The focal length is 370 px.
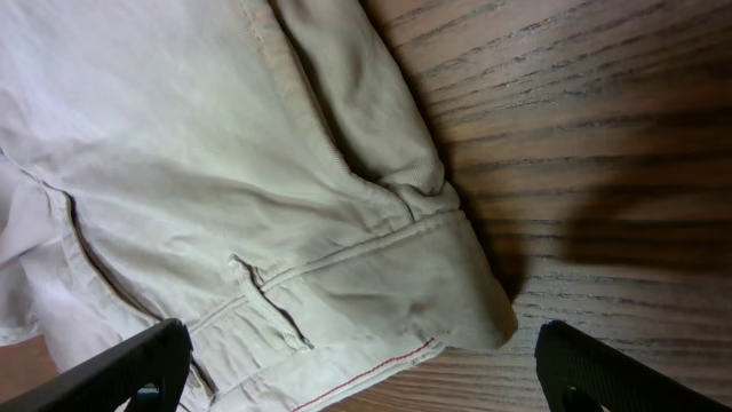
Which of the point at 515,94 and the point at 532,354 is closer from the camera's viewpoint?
the point at 515,94

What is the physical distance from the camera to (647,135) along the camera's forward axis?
0.295ft

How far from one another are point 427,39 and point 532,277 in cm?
8.0

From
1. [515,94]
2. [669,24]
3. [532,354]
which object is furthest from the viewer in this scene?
[532,354]

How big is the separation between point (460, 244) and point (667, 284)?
0.181ft

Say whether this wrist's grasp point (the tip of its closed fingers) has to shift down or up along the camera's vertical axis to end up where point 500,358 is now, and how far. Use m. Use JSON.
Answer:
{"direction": "down", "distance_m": 0.021}

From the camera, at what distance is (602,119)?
0.306ft

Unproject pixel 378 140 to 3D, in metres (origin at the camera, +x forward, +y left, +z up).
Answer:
(0.116, -0.005, 0.020)

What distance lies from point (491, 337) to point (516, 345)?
2.4 centimetres

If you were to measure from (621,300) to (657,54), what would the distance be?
0.218 feet

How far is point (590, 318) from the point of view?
0.113 m

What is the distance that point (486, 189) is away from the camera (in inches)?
4.52

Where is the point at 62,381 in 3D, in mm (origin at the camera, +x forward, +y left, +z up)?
(62, 50, -30)

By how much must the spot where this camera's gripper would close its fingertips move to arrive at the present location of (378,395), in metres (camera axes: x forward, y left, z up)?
(0.082, -0.008, -0.056)

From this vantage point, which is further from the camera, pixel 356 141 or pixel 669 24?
pixel 356 141

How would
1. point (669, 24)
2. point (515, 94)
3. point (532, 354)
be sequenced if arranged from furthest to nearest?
point (532, 354) > point (515, 94) > point (669, 24)

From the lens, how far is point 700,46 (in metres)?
0.080

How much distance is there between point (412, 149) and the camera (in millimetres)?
112

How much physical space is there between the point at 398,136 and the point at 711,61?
7.4 centimetres

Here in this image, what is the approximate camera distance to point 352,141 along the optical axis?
0.394 ft

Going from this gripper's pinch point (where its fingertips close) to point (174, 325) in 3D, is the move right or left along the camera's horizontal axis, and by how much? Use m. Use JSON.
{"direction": "left", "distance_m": 0.045}

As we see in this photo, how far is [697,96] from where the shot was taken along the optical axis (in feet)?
0.272

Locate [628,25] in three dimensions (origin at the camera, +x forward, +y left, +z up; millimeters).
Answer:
(84, -61, 41)

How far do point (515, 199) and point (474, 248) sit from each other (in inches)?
0.76

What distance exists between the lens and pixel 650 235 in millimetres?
97

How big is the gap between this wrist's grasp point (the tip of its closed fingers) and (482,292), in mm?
41
